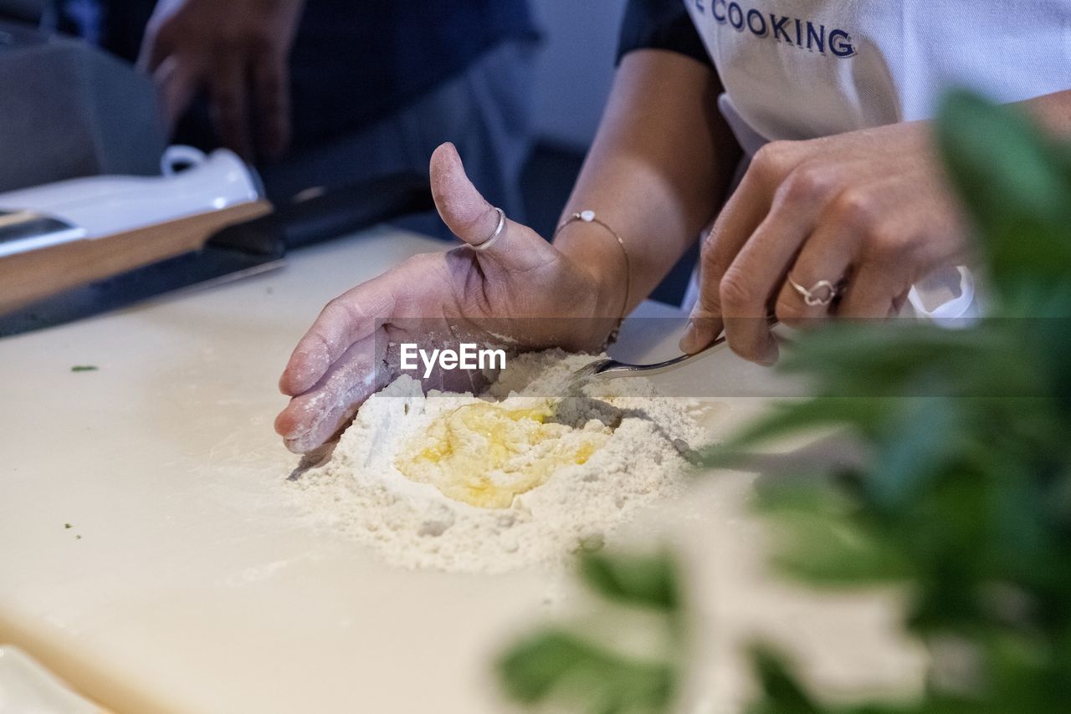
Of the yellow egg mixture and the thin gold bracelet, the shallower in depth is the yellow egg mixture.
Between the point at (1, 168) and the mound of flour, the nearer to the camera turns out to be the mound of flour.
Of the two, the point at (2, 223) and the point at (1064, 319), the one nearest the camera is the point at (1064, 319).
From the lens, the point at (195, 272) is about 0.82 m away.
The distance from the point at (1064, 319) to the yellow egg mixture at (495, 451) is 0.29 m.
